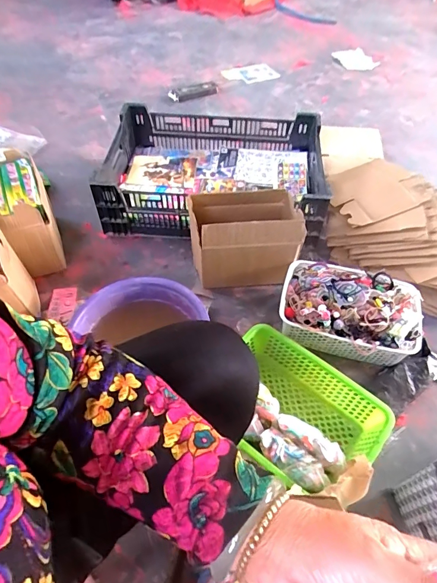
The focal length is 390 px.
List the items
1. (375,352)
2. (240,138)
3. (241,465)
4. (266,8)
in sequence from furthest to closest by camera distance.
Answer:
1. (266,8)
2. (240,138)
3. (375,352)
4. (241,465)

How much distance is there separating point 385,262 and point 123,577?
33.99 inches

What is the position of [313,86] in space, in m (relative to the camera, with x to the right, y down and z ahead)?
(0.407, -0.878, 1.670)

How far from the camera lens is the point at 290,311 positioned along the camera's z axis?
0.85 meters

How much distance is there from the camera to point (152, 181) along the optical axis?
1.16 metres

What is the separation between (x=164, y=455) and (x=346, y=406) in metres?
0.62

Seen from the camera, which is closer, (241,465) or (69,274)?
(241,465)

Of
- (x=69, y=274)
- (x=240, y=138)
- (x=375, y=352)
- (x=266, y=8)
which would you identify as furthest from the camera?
(x=266, y=8)

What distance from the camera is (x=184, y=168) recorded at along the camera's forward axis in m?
1.18

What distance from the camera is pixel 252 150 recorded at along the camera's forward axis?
1.23 metres

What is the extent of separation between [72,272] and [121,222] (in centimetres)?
19.2

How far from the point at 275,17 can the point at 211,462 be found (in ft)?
7.64

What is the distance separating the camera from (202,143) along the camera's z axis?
123.9cm

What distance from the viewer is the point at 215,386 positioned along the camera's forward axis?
1.278 feet

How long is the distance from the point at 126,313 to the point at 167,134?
654 mm

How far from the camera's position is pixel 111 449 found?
0.905ft

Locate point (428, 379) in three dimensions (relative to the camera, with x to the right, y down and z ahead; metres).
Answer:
(0.454, 0.189, 0.839)

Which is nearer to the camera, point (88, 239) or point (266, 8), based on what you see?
point (88, 239)

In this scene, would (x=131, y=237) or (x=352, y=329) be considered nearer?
(x=352, y=329)

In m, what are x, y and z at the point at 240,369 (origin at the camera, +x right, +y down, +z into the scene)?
(0.022, 0.078, 0.387)

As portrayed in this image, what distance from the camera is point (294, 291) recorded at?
0.89 metres

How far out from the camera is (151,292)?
904 mm

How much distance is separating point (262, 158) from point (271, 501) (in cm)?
109.6
